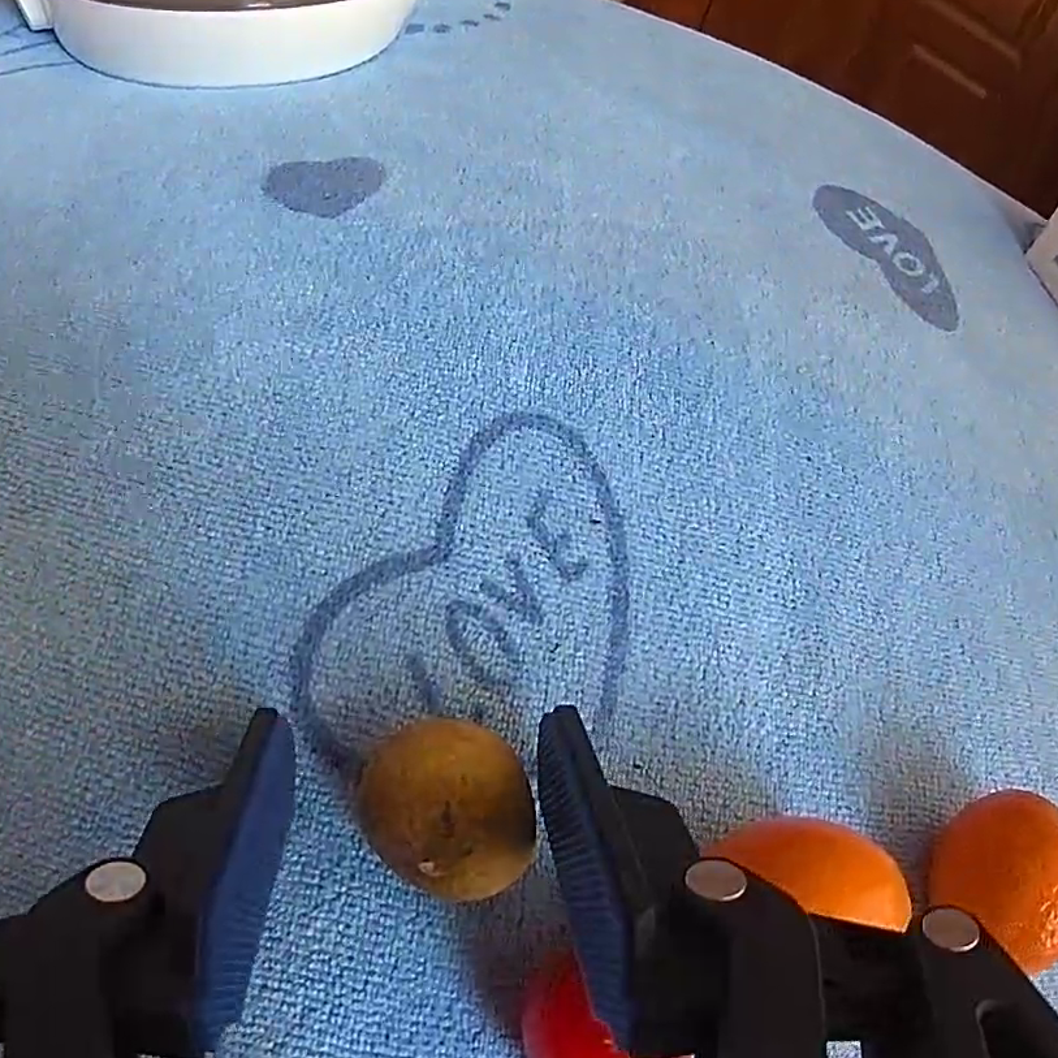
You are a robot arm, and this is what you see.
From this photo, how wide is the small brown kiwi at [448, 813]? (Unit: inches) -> 1.0 inches
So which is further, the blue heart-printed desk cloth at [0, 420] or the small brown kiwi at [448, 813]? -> The blue heart-printed desk cloth
